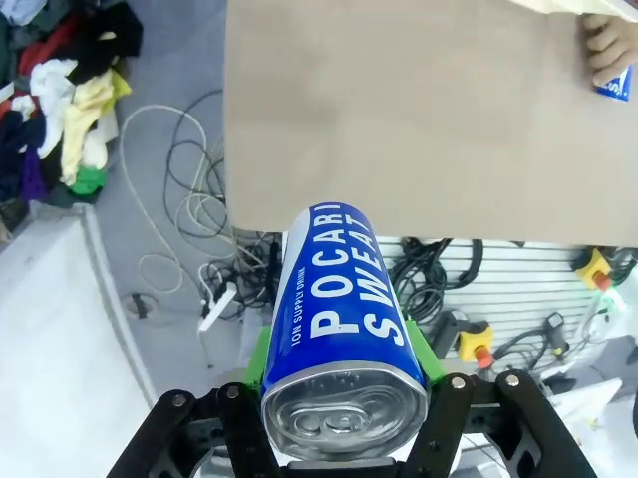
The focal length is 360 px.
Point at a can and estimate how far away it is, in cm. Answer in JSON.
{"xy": [344, 398], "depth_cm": 9.7}
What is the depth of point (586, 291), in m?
0.773
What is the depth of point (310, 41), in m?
0.357
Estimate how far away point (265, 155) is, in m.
0.425
